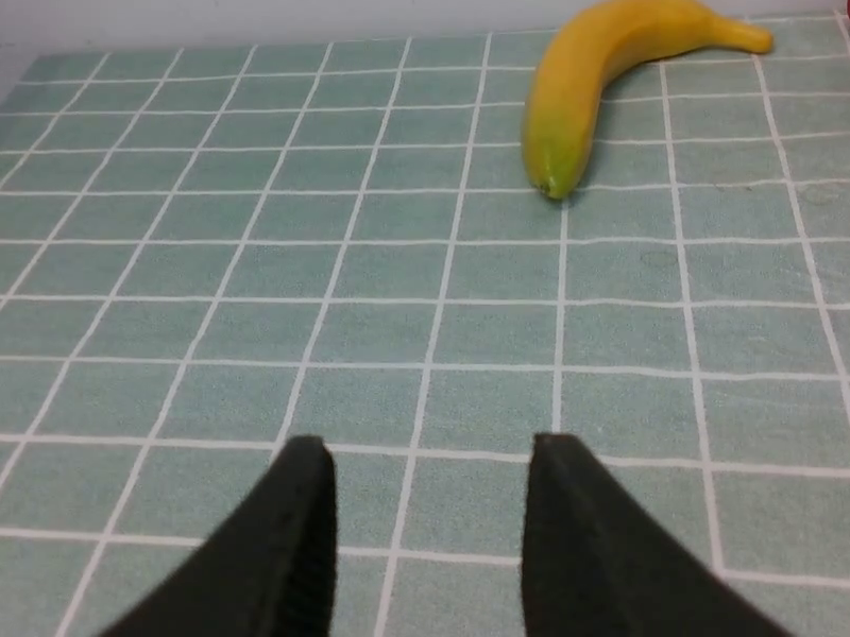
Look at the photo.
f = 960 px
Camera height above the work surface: 244 millimetres
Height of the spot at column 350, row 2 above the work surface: 22 millimetres
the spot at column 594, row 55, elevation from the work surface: 30 millimetres
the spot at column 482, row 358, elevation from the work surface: 0 millimetres
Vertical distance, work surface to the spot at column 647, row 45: 16 millimetres
